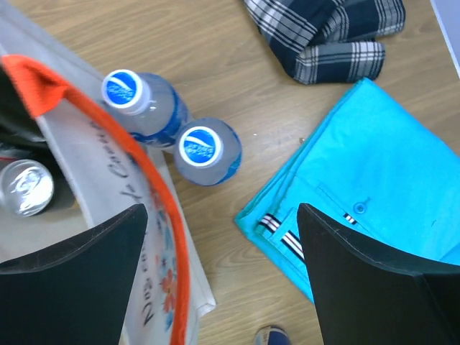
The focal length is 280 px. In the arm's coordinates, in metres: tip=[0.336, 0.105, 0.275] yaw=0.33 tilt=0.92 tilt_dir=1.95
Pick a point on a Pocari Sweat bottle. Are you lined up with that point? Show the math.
Pocari Sweat bottle: pixel (208, 146)
Going straight down, the gripper lands at: (237, 196)
Gap right in the image: about -0.014 m
Gap up in the image: about 0.042 m
Image right, in the arm's axes = (cos(yaw), sin(yaw)) = (cos(0.33), sin(0.33)) = (0.946, 0.324)
Image up, in the arm's axes = (-sin(yaw), cos(yaw)) = (-0.324, 0.946)
Move = gap right * image right + gap up * image up = -0.014 * (0.946, 0.324) + 0.042 * (-0.324, 0.946) = (-0.027, 0.035) m
Goal = tip + move = (0.336, 0.105) + (-0.027, 0.035) = (0.309, 0.140) m
Length of the move = sqrt((-0.027)^2 + 0.035^2) = 0.044 m
Lined up (within 0.02 m)? 0.044 >= 0.02, so no
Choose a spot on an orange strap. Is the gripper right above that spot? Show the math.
Orange strap: pixel (42, 88)
Going straight down, the gripper lands at: (237, 196)
Gap right in the image: about -0.103 m
Gap up in the image: about 0.070 m
Image right, in the arm's axes = (cos(yaw), sin(yaw)) = (cos(0.33), sin(0.33)) = (0.946, 0.324)
Image up, in the arm's axes = (-sin(yaw), cos(yaw)) = (-0.324, 0.946)
Move = gap right * image right + gap up * image up = -0.103 * (0.946, 0.324) + 0.070 * (-0.324, 0.946) = (-0.120, 0.033) m
Goal = tip + move = (0.336, 0.105) + (-0.120, 0.033) = (0.216, 0.138) m
Length of the move = sqrt((-0.120)^2 + 0.033^2) = 0.124 m
Lined up (within 0.02 m)? 0.124 >= 0.02, so no
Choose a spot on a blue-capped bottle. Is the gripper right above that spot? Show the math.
Blue-capped bottle: pixel (152, 108)
Going straight down, the gripper lands at: (237, 196)
Gap right in the image: about -0.063 m
Gap up in the image: about 0.079 m
Image right, in the arm's axes = (cos(yaw), sin(yaw)) = (cos(0.33), sin(0.33)) = (0.946, 0.324)
Image up, in the arm's axes = (-sin(yaw), cos(yaw)) = (-0.324, 0.946)
Move = gap right * image right + gap up * image up = -0.063 * (0.946, 0.324) + 0.079 * (-0.324, 0.946) = (-0.085, 0.054) m
Goal = tip + move = (0.336, 0.105) + (-0.085, 0.054) = (0.251, 0.159) m
Length of the move = sqrt((-0.085)^2 + 0.054^2) = 0.101 m
Lined up (within 0.02 m)? 0.101 >= 0.02, so no
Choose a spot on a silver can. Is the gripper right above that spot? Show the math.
Silver can: pixel (26, 181)
Going straight down, the gripper lands at: (237, 196)
Gap right in the image: about -0.199 m
Gap up in the image: about 0.021 m
Image right, in the arm's axes = (cos(yaw), sin(yaw)) = (cos(0.33), sin(0.33)) = (0.946, 0.324)
Image up, in the arm's axes = (-sin(yaw), cos(yaw)) = (-0.324, 0.946)
Move = gap right * image right + gap up * image up = -0.199 * (0.946, 0.324) + 0.021 * (-0.324, 0.946) = (-0.195, -0.045) m
Goal = tip + move = (0.336, 0.105) + (-0.195, -0.045) = (0.141, 0.060) m
Length of the move = sqrt((-0.195)^2 + (-0.045)^2) = 0.200 m
Lined up (within 0.02 m)? 0.200 >= 0.02, so no
